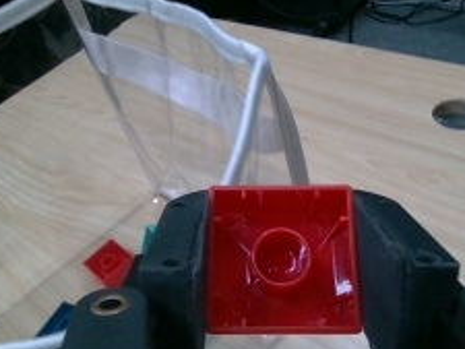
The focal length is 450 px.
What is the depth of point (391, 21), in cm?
185.1
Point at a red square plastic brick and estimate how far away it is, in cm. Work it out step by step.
Position in the image: (282, 259)
Endpoints: (283, 186), (283, 333)
Span in the image = 333 - 186 = 147 px
Real span ≈ 3.3 cm
Distance = focal length * real span / span in the image = 450 * 3.3 / 147 = 10.1 cm
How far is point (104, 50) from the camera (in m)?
0.307
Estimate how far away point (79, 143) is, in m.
0.527
